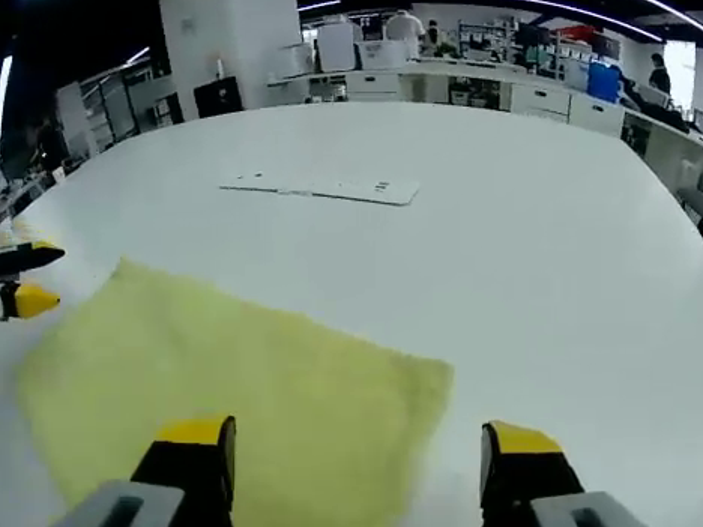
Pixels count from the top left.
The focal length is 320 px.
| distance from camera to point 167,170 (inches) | 24.2 |
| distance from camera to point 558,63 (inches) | 143.9 |
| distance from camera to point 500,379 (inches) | 6.8 |
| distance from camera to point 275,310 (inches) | 9.4 |
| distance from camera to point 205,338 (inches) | 8.6 |
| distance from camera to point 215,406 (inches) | 6.8 |
